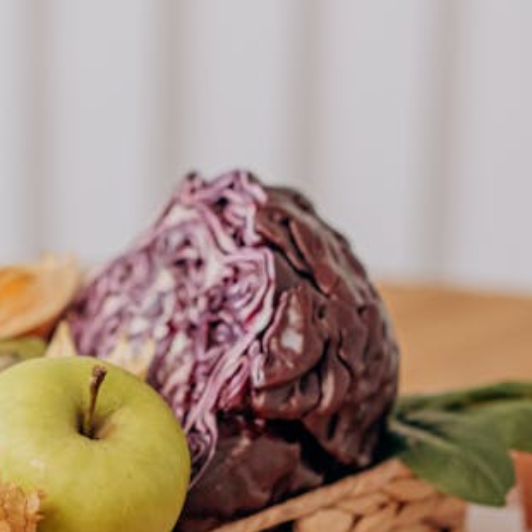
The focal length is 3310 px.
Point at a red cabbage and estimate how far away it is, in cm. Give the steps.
Location: (249, 338)
Edges: (175, 187), (323, 481)
Span in pixels = sqrt((323 - 175)**2 + (481 - 187)**2) = 329 px
Physical span ~ 11.1 cm
Distance = focal length * physical span / span in pixels = 3310 * 11.1 / 329 = 111.7 cm
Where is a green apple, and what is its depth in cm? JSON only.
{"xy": [81, 459], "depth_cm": 102.3}
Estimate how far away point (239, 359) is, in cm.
111.0
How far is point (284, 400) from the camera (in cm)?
110.1
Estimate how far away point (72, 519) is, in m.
1.023
